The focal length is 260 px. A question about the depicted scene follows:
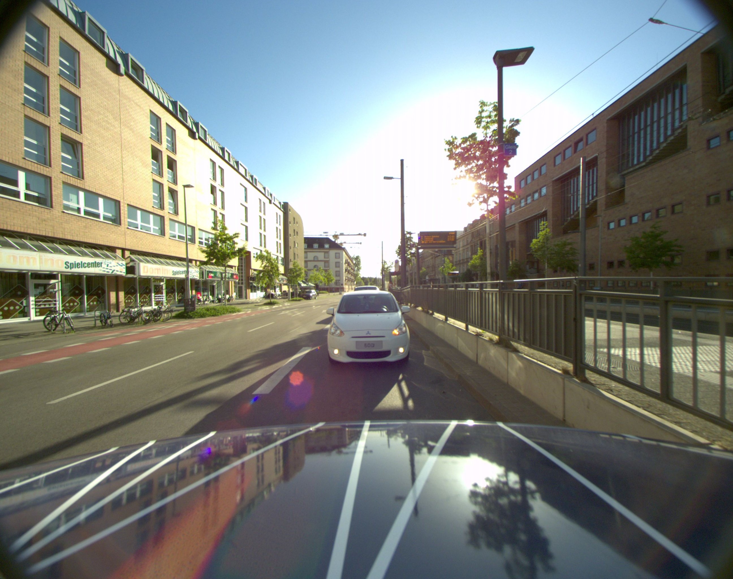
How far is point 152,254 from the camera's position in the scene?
70.7ft

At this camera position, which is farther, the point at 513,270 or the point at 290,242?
the point at 290,242

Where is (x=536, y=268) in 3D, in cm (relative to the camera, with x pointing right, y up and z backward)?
(3036, 431, -4630)

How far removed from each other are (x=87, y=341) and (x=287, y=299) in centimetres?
3057

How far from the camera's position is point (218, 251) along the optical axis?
2124cm

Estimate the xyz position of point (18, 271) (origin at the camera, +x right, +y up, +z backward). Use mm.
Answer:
(-16925, 1006, -12463)

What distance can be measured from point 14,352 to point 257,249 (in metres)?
33.8

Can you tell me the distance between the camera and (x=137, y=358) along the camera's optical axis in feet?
22.4

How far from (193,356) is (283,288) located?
48855 mm

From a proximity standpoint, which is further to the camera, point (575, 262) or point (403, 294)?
point (575, 262)

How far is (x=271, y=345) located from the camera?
791 cm

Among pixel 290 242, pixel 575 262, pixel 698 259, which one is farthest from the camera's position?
pixel 290 242

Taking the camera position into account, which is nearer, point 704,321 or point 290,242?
point 704,321

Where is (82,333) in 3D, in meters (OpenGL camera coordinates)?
(-12.81, -1.86, -11.57)

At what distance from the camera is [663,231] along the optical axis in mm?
21648

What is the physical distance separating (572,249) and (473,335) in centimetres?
3582

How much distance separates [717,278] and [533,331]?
30107 millimetres

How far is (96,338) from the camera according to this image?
10516 mm

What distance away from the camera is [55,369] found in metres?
6.12

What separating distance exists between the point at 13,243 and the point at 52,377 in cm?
1377

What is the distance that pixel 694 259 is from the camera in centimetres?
2126

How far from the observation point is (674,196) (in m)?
22.6

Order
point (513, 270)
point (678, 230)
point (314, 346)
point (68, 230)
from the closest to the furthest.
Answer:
1. point (314, 346)
2. point (68, 230)
3. point (678, 230)
4. point (513, 270)
